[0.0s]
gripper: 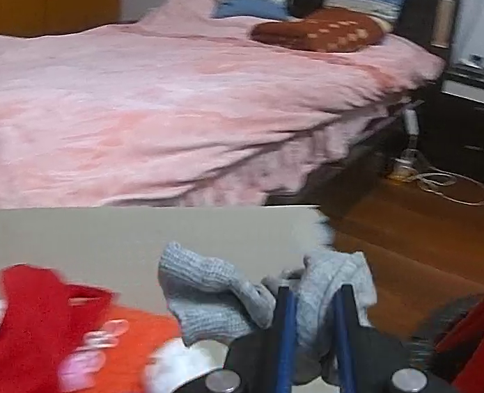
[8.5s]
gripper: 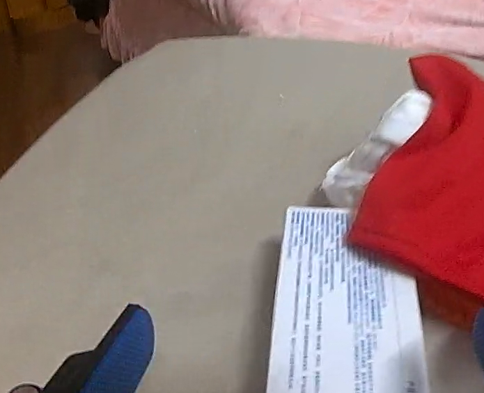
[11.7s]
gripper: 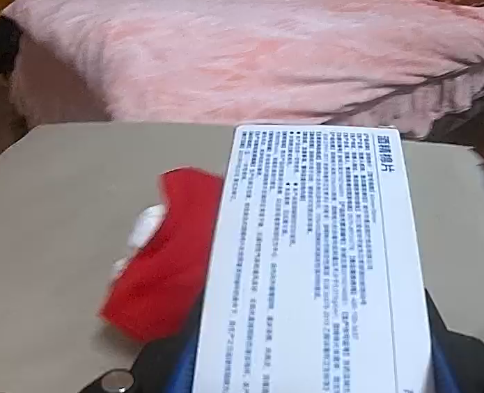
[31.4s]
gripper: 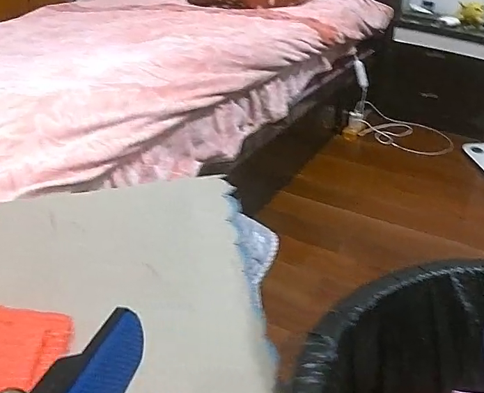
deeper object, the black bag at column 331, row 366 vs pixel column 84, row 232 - pixel column 84, row 232
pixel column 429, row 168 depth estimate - 1466 millimetres
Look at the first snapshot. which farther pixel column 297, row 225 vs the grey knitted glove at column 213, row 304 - pixel column 297, row 225
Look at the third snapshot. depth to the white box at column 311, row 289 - 100 millimetres
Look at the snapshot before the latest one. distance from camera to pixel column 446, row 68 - 972 millimetres
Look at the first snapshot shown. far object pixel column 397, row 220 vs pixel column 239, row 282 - pixel column 397, row 220
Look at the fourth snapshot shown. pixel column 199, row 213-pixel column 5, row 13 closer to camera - pixel column 199, row 213
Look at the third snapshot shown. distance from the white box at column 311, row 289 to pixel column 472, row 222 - 323 millimetres
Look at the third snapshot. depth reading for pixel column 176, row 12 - 796 millimetres
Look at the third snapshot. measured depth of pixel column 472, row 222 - 357 millimetres
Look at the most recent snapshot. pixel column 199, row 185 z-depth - 487 millimetres
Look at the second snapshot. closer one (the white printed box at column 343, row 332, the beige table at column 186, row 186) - the white printed box
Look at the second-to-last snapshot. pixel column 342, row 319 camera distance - 94 millimetres
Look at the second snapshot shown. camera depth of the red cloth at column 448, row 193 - 158 millimetres
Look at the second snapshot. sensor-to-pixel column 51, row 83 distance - 1884 millimetres
